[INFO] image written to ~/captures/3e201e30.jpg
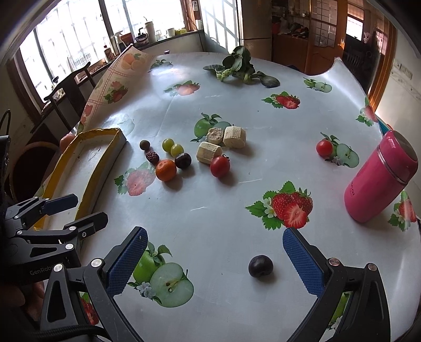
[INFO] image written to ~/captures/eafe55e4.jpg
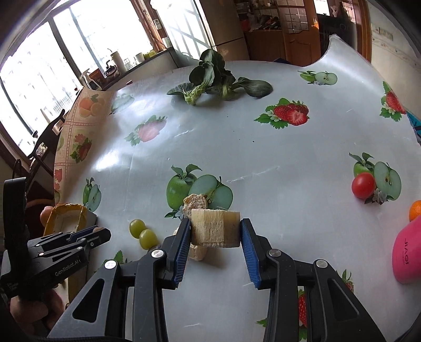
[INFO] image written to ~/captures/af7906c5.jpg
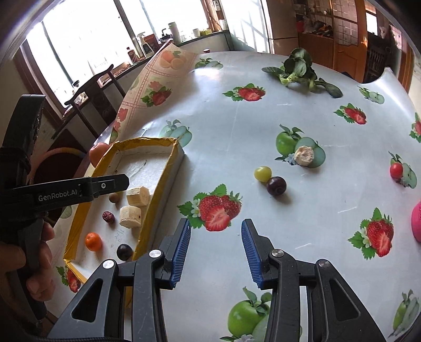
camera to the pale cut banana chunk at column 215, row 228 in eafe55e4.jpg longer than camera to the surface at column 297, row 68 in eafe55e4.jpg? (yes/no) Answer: No
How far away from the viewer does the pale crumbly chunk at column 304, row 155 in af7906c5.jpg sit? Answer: Maybe 0.220 meters.
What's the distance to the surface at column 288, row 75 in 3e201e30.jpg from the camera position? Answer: Roughly 0.380 meters from the viewpoint.
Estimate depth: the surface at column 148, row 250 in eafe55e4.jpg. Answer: 0.186 meters, roughly.
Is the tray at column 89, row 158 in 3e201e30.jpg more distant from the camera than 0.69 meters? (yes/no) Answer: No
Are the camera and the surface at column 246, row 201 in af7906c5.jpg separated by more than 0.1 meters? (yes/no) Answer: Yes
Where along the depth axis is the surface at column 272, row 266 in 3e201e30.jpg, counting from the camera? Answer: Approximately 0.151 meters.
